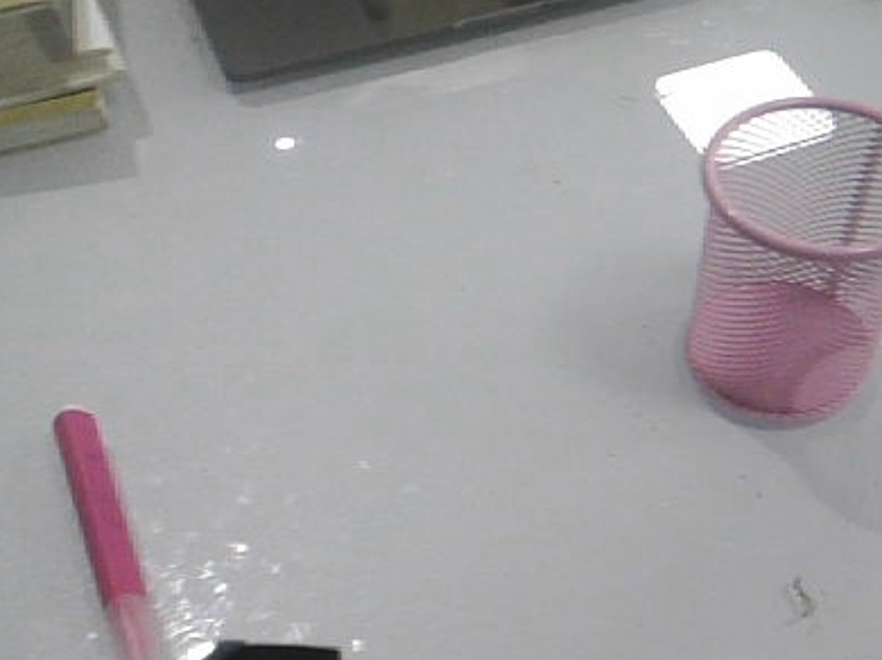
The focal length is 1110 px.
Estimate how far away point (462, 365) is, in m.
0.477
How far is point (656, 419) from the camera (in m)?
0.461
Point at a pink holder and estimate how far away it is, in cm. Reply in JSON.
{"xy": [824, 188], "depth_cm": 44.8}
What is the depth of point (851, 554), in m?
0.424
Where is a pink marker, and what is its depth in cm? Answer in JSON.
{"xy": [75, 426], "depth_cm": 43.3}
